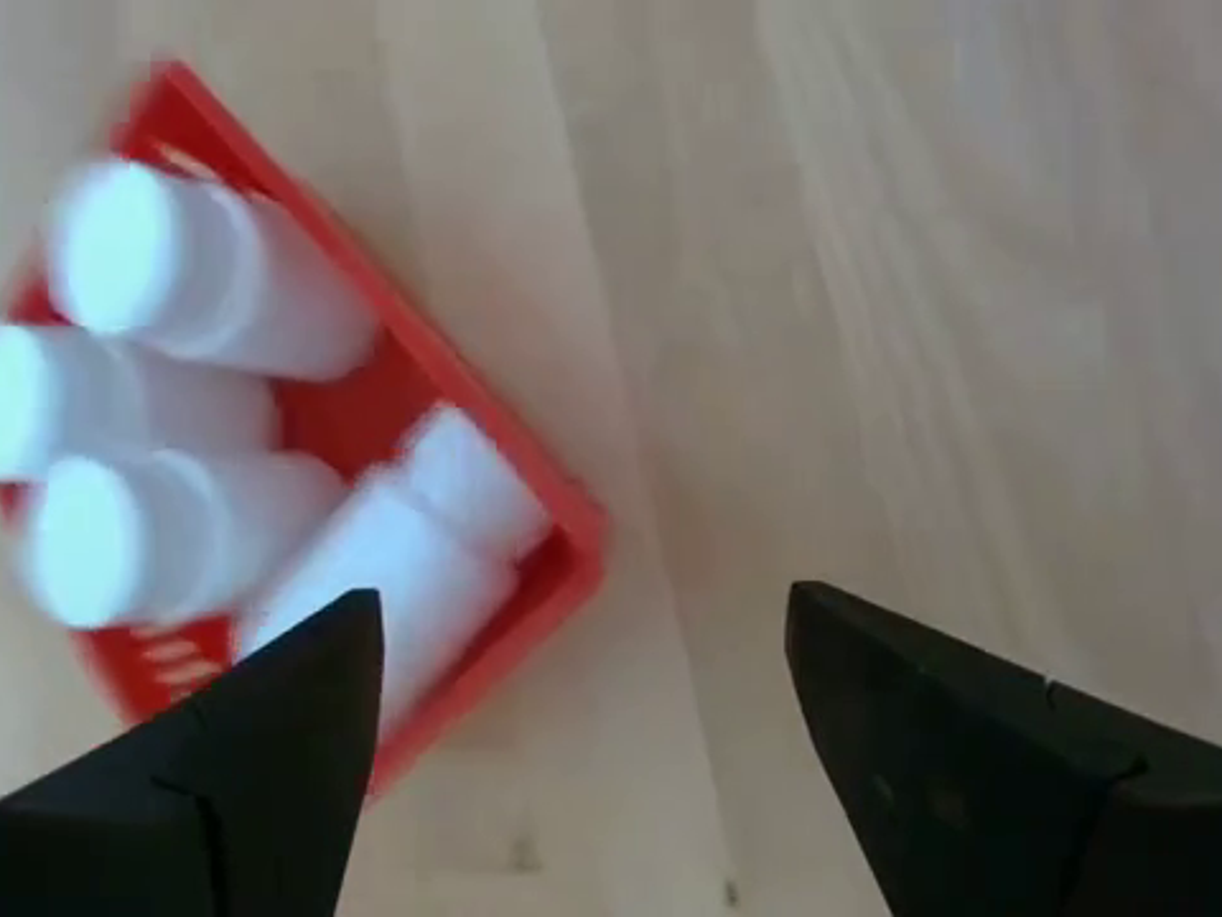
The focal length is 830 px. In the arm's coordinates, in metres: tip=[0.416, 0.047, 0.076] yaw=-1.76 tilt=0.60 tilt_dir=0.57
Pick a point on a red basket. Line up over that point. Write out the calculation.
Red basket: at (347, 419)
Going straight down, the gripper lands at: (706, 578)
Offset right in the image ≈ -0.094 m
Offset up in the image ≈ 0.041 m
Image right, in the arm's axes = (cos(yaw), sin(yaw)) = (cos(-1.76), sin(-1.76)) = (-0.188, -0.982)
Image up, in the arm's axes = (-sin(yaw), cos(yaw)) = (0.982, -0.188)
Move = offset right × image right + offset up × image up = -0.094 × (-0.188, -0.982) + 0.041 × (0.982, -0.188) = (0.058, 0.085) m
Target = tip + move = (0.416, 0.047) + (0.058, 0.085) = (0.474, 0.132) m
Distance to move = √(0.058² + 0.085²) = 0.103 m
Already lined up (within 0.02 m)? 0.103 ≥ 0.02, so no
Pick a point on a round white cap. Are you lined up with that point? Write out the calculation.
Round white cap: at (115, 233)
Going straight down, the gripper lands at: (706, 578)
Offset right in the image ≈ -0.098 m
Offset up in the image ≈ 0.069 m
Image right, in the arm's axes = (cos(yaw), sin(yaw)) = (cos(-1.76), sin(-1.76)) = (-0.188, -0.982)
Image up, in the arm's axes = (-sin(yaw), cos(yaw)) = (0.982, -0.188)
Move = offset right × image right + offset up × image up = -0.098 × (-0.188, -0.982) + 0.069 × (0.982, -0.188) = (0.086, 0.083) m
Target = tip + move = (0.416, 0.047) + (0.086, 0.083) = (0.502, 0.130) m
Distance to move = √(0.086² + 0.083²) = 0.120 m
Lined up (within 0.02 m)? 0.120 ≥ 0.02, so no
